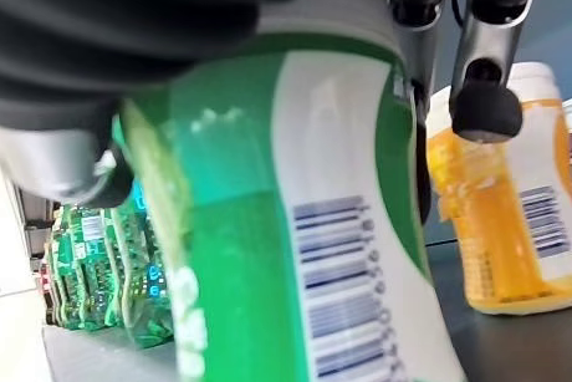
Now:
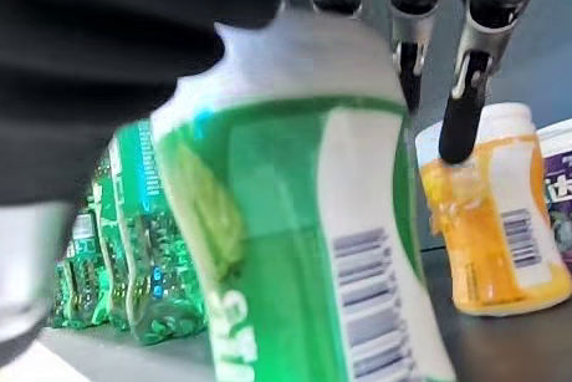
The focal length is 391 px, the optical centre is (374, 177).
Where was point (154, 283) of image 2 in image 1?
[151, 282]
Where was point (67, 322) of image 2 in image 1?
[83, 324]
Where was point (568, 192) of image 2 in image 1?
out of view
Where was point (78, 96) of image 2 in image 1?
on the gripper
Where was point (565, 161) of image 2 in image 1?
out of view
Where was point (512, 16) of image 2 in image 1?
on the gripper
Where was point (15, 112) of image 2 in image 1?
on the gripper
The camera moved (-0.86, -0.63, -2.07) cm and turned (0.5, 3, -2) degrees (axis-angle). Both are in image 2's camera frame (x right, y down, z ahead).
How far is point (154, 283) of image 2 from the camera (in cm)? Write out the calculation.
Match in image 1: (151, 282)
Lens distortion: small
With the camera's turn undone = (151, 282) rotated by (-0.5, -3, 2) degrees = (119, 281)
Shift in x = 119 - 154 = -35 px
Pixels from centre = 119 - 374 = -255 px
Depth = (focal length × move right - pixels from centre × move ahead) / shift = (391 × (-0.86) - (-255) × (-2.07)) / (-35) = (-336.26 - 527.85) / (-35) = -864.11 / (-35) = 24.7 cm
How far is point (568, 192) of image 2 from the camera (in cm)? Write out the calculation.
Match in image 1: out of view, so can't triangulate
Estimated depth ≈ 25.2 cm
